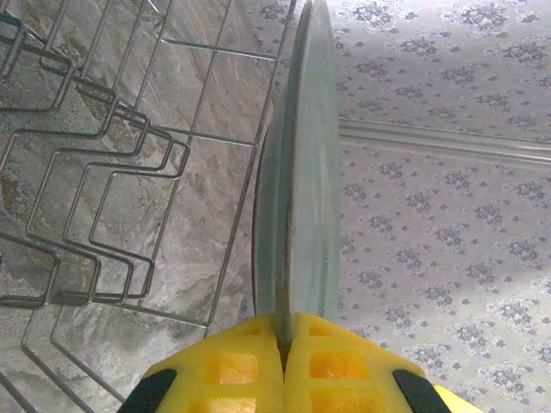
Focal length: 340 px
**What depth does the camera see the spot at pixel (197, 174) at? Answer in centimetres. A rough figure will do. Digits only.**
41

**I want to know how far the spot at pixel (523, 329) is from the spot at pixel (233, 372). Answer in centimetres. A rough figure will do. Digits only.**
72

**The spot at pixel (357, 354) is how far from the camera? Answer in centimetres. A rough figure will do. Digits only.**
7

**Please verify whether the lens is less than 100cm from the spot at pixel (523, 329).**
Yes.

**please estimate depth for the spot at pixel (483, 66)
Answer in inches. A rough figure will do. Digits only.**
19

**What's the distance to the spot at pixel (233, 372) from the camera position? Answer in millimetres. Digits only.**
70

